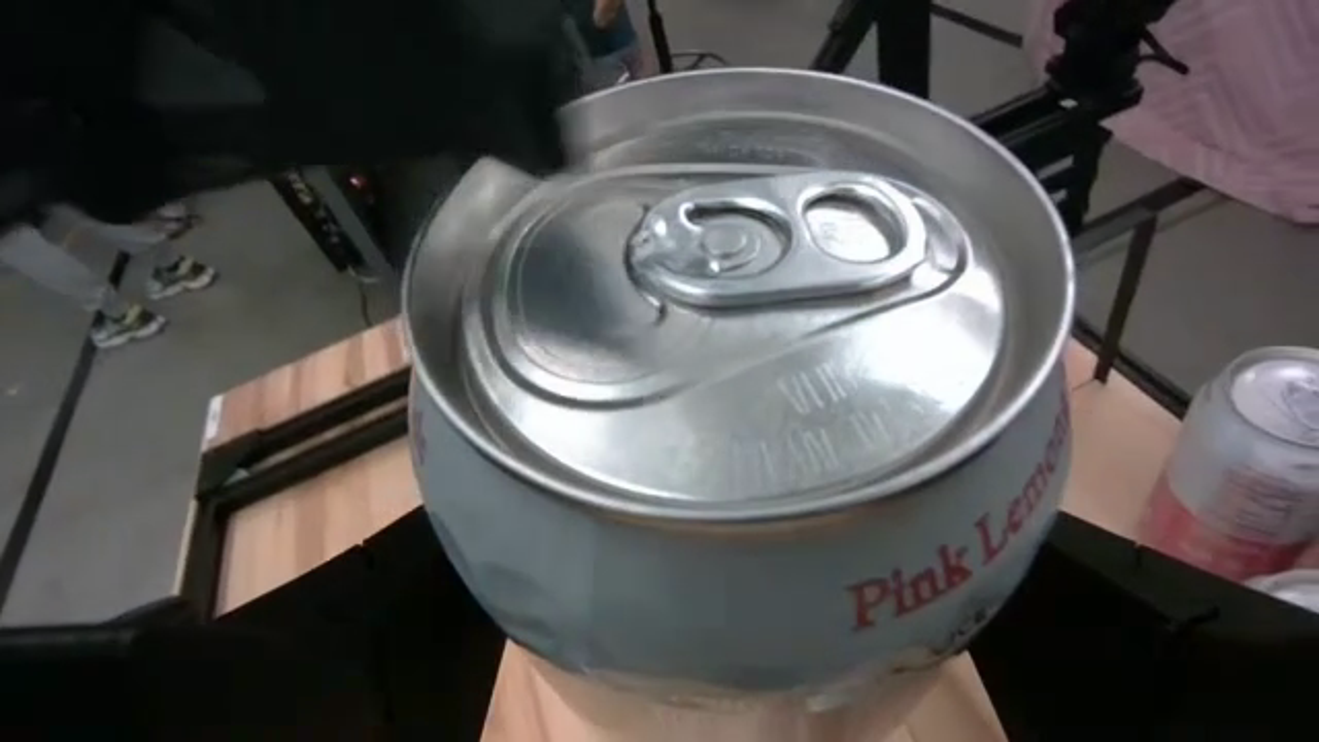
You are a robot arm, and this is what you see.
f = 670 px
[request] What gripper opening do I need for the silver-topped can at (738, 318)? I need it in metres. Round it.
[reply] That'd be about 0.06 m.
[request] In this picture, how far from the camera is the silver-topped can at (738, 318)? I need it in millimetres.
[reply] It's roughly 59 mm from the lens.
